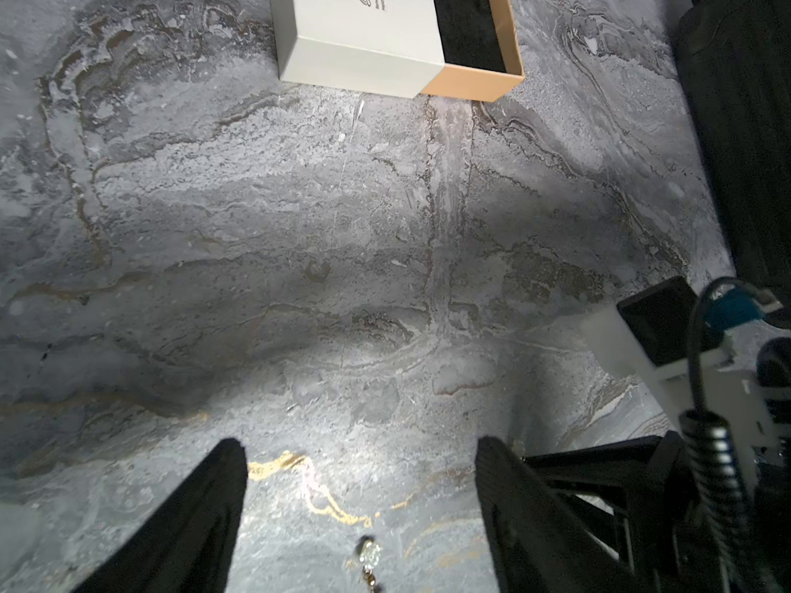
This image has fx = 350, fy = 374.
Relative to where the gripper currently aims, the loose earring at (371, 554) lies five millimetres to the right and one hundred twenty-four millimetres down.
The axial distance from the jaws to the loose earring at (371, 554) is thirty-seven millimetres.
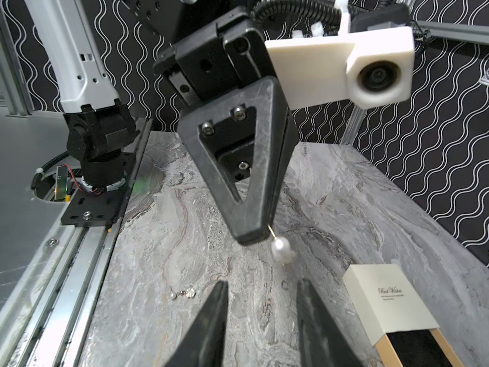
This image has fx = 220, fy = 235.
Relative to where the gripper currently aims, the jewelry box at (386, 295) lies one hundred seventy-seven millimetres to the right and two hundred fourteen millimetres down.
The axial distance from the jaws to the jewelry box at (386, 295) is one hundred fifty-one millimetres.
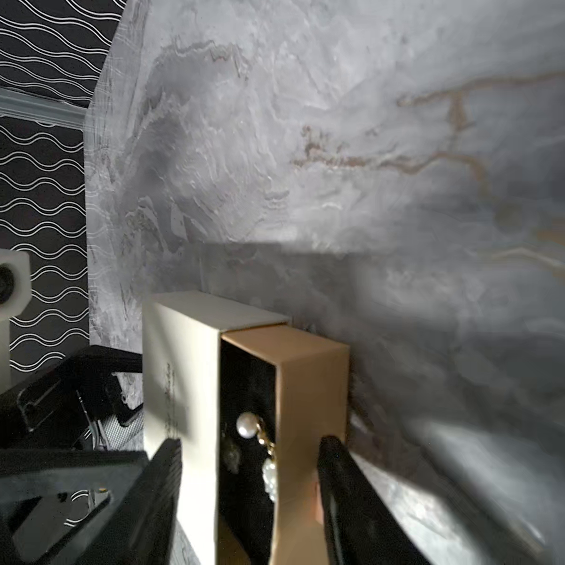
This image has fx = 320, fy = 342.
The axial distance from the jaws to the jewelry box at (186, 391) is forty millimetres.
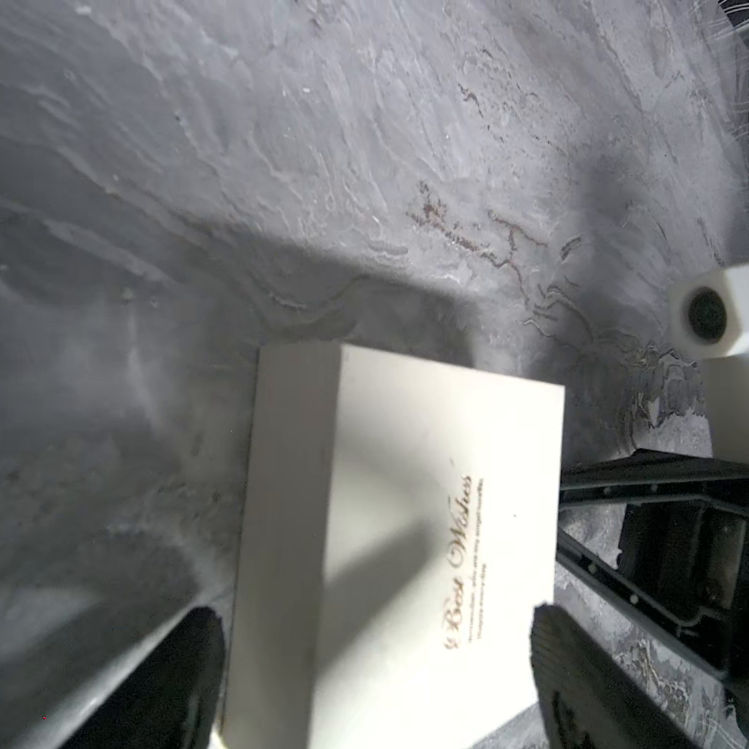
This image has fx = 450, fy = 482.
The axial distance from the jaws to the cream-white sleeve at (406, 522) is sixteen millimetres.
